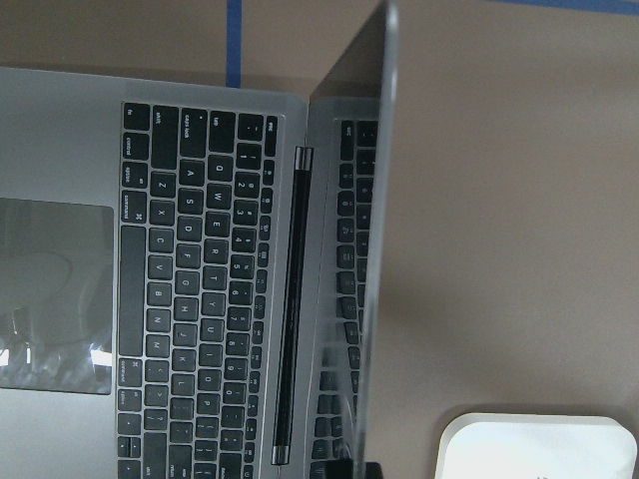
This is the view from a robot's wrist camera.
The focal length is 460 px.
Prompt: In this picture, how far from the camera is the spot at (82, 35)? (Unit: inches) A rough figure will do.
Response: about 12 inches

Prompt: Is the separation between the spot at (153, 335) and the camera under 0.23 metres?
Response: no

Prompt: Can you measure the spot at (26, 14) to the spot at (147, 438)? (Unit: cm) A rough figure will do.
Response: about 30 centimetres

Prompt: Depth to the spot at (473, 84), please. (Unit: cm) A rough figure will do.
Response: about 33 centimetres

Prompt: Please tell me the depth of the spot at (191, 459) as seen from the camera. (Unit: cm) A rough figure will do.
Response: about 34 centimetres

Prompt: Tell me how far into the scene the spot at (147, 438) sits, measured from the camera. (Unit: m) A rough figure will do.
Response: about 0.33 metres

